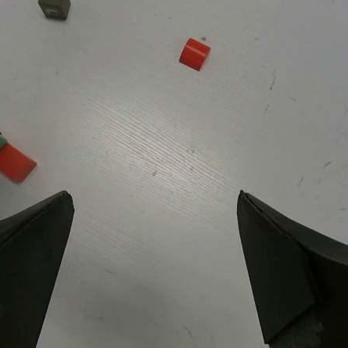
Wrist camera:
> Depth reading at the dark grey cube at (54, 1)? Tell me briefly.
That's 386 mm.
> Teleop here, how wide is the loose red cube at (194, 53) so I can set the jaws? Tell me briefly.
Just about 32 mm.
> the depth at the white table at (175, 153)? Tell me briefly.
Roughly 391 mm.
